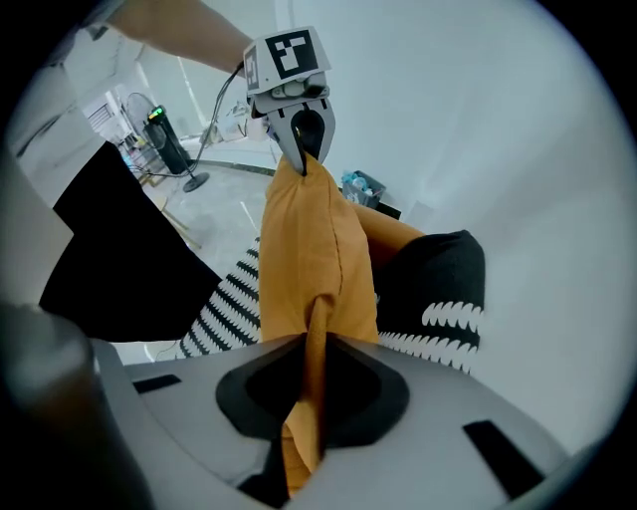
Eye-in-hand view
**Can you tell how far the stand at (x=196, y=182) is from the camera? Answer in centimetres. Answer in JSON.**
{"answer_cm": 138}

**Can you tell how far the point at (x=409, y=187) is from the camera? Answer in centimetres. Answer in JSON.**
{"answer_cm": 90}

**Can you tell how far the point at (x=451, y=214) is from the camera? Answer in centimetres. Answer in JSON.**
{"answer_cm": 64}

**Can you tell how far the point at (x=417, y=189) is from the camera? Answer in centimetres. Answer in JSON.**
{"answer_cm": 87}

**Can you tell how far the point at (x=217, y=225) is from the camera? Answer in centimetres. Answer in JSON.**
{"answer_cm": 117}

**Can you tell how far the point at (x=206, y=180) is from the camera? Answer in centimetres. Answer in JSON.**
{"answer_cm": 141}

